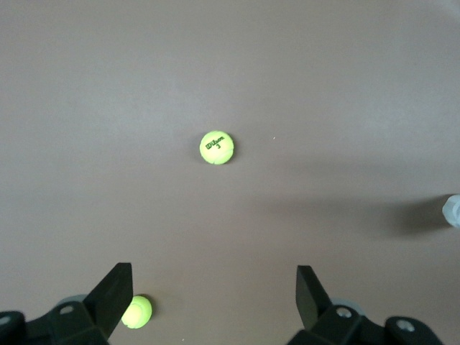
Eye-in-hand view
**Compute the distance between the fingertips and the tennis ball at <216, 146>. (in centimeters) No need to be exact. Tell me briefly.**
Looks like 40 cm.

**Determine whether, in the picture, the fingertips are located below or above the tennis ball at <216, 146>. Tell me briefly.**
In the picture, the fingertips are below the tennis ball at <216, 146>.

